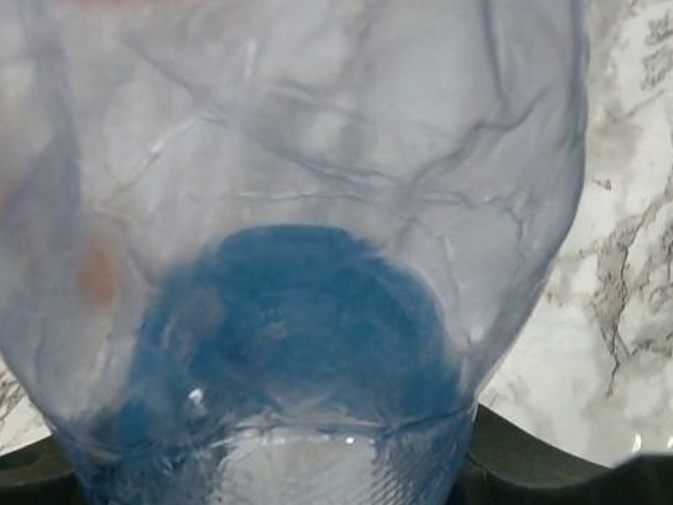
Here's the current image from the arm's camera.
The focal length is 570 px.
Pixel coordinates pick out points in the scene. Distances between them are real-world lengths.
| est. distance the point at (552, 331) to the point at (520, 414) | 4.8 centimetres |
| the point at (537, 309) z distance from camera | 30.2 centimetres |
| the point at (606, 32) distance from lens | 39.7 centimetres |
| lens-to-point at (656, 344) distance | 28.1 centimetres |
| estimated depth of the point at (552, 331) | 29.4 centimetres |
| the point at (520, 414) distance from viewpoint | 27.5 centimetres |
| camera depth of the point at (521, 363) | 28.9 centimetres |
